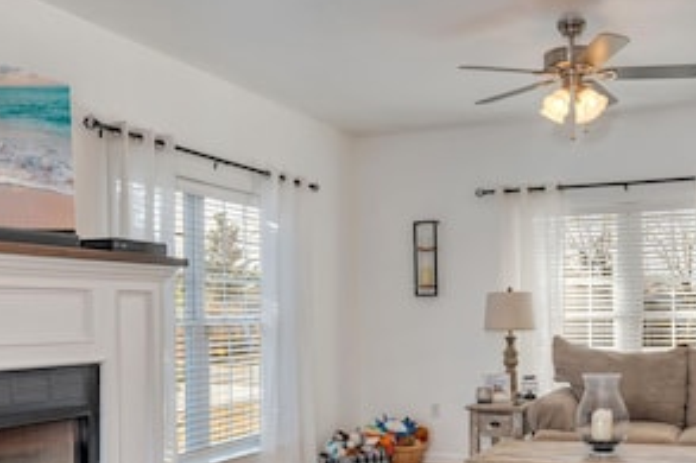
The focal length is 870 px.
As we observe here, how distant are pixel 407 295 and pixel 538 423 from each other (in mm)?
1962

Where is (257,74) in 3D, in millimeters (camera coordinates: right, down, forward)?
(-516, -909, 5266)

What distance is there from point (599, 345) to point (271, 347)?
7.55 feet

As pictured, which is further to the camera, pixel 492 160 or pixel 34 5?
pixel 492 160

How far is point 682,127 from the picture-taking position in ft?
19.4

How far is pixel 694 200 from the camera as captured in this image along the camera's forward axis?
582cm

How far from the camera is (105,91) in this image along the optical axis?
4.47 metres

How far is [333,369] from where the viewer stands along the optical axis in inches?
256

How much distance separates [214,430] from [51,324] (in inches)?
84.3

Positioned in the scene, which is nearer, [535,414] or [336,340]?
[535,414]

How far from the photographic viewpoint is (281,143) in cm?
602

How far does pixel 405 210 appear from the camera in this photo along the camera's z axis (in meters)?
6.80

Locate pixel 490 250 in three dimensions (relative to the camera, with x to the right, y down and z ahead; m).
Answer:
(1.08, 0.15, 6.47)

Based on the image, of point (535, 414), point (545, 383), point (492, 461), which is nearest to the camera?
point (492, 461)

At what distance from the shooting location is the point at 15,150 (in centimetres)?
368

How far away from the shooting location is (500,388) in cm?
591

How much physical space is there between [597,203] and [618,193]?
0.53 feet

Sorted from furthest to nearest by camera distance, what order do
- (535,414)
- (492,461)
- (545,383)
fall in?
(545,383) > (535,414) > (492,461)

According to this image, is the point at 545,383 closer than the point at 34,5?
No

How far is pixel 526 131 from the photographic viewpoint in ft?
21.0

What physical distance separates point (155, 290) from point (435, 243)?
10.6 ft

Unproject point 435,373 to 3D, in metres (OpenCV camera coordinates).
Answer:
(0.68, 1.09, 6.57)

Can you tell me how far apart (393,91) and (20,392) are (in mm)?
3213
